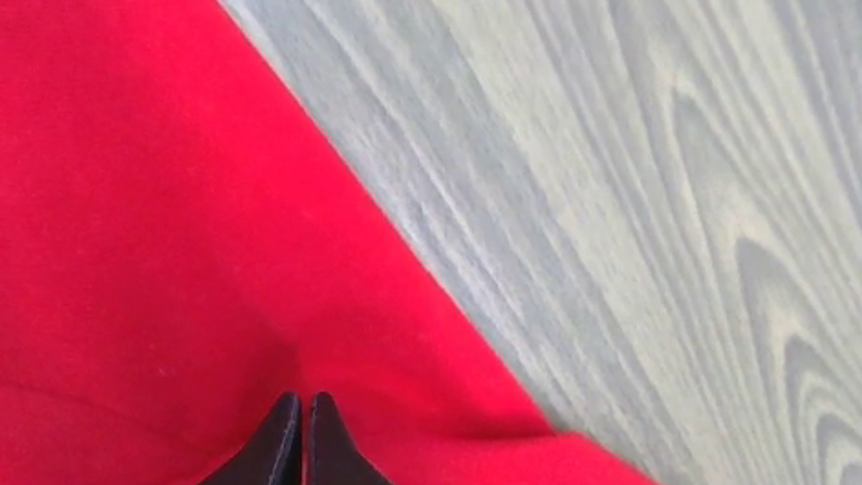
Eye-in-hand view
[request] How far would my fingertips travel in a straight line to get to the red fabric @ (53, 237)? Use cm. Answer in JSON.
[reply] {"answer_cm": 6.0}
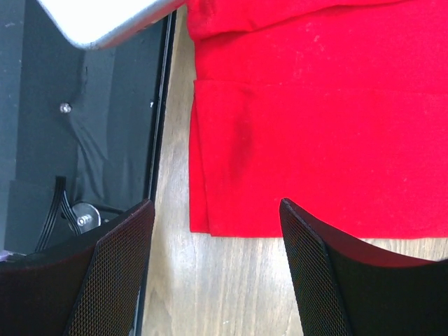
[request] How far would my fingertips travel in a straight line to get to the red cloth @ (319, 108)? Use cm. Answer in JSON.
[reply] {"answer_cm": 12.1}
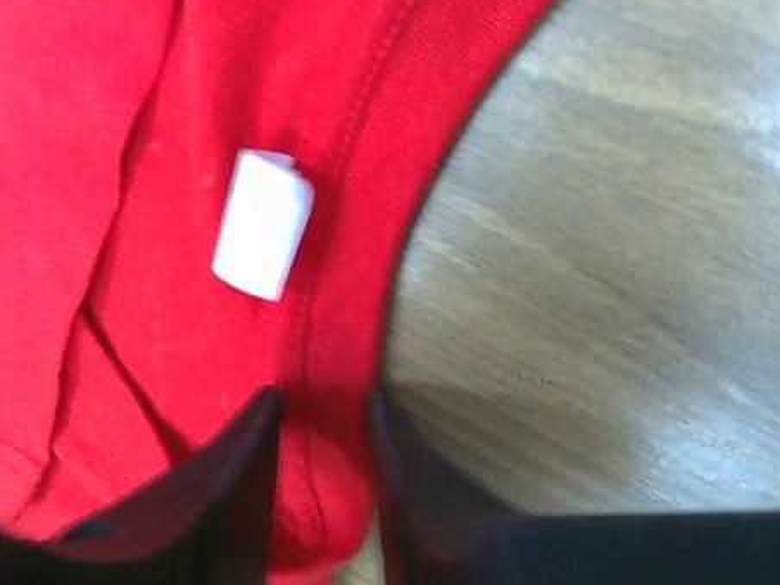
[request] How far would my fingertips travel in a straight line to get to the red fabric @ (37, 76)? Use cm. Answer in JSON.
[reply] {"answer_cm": 9.9}
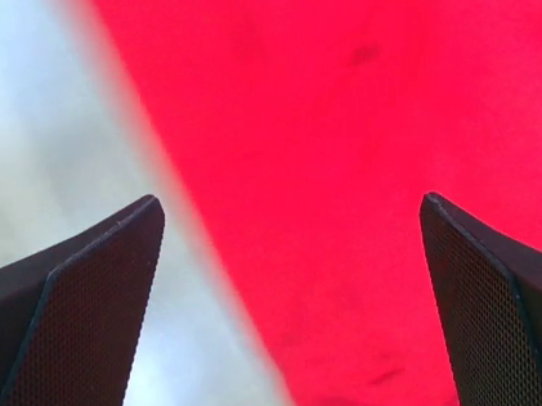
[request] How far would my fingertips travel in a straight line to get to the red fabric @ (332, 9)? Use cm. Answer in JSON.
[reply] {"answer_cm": 16.6}
